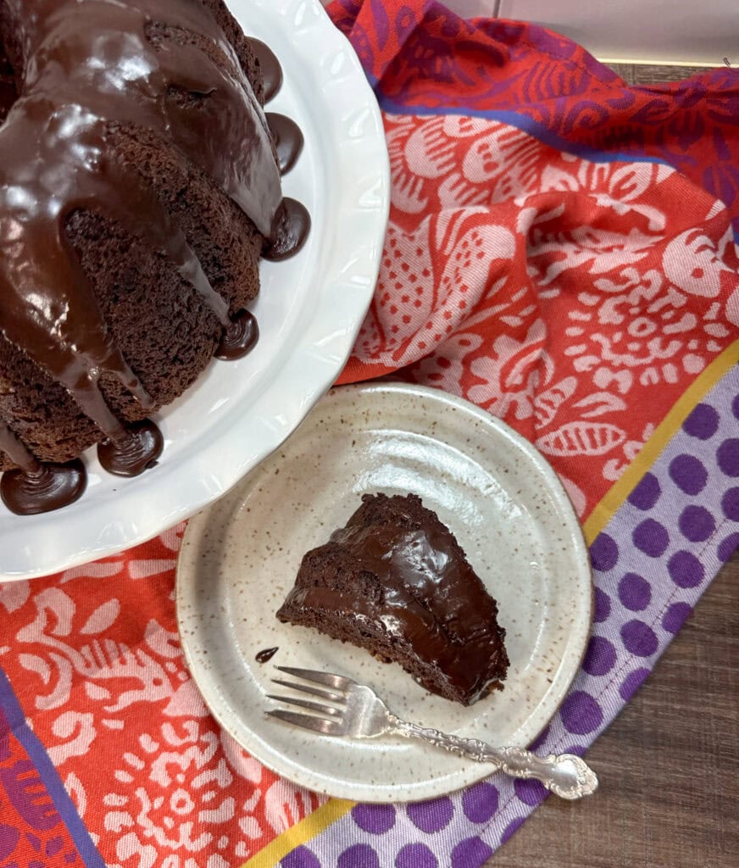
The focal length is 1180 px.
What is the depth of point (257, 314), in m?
0.503
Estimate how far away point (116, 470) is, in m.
0.491
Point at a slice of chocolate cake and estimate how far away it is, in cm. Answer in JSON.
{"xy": [404, 598], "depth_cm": 50.3}
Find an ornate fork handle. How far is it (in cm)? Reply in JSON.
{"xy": [513, 759], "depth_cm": 50.5}
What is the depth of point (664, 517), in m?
0.555
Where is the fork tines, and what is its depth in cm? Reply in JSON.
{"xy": [319, 708], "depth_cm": 52.3}
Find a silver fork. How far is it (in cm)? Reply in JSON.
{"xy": [381, 720], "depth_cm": 51.9}
